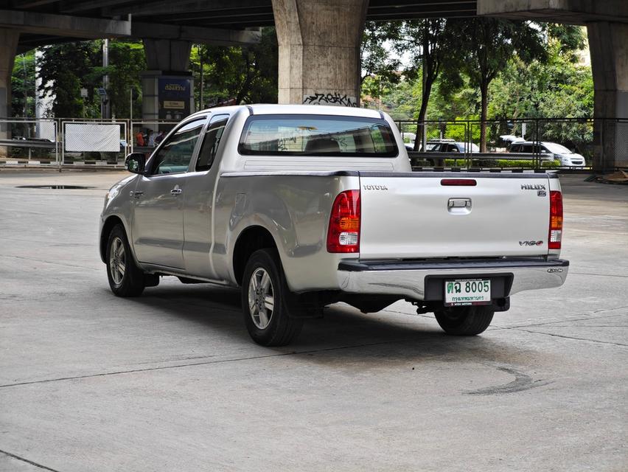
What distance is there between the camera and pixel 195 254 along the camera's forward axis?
8.86 metres

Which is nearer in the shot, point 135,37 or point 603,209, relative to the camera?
point 603,209

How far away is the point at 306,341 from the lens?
813 centimetres

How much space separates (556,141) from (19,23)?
39.6 meters

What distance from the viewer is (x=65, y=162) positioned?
142 ft

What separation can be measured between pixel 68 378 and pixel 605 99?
3516 cm

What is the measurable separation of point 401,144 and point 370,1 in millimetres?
36525

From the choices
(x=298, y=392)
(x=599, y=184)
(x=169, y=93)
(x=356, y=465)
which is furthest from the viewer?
(x=169, y=93)

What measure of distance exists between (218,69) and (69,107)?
10990mm

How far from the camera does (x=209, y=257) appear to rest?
28.3ft

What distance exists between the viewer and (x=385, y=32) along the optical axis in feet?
183

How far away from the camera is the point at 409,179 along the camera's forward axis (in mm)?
7262

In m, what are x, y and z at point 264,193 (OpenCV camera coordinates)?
(-0.36, -0.31, 7.80)

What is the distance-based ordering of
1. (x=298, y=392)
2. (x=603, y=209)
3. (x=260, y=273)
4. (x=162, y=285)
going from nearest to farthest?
(x=298, y=392), (x=260, y=273), (x=162, y=285), (x=603, y=209)

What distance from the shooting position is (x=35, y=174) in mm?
39688

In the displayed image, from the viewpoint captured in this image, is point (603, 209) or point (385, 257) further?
point (603, 209)

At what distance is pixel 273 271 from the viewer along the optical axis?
7.66 meters

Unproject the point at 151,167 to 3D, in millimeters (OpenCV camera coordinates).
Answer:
(-1505, -631, 10000)

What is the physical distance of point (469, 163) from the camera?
136ft

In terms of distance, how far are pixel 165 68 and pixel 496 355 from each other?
55.4 m

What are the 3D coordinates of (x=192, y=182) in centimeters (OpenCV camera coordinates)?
(-101, -44, 895)

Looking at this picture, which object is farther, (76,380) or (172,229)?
(172,229)

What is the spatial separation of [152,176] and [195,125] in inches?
28.5
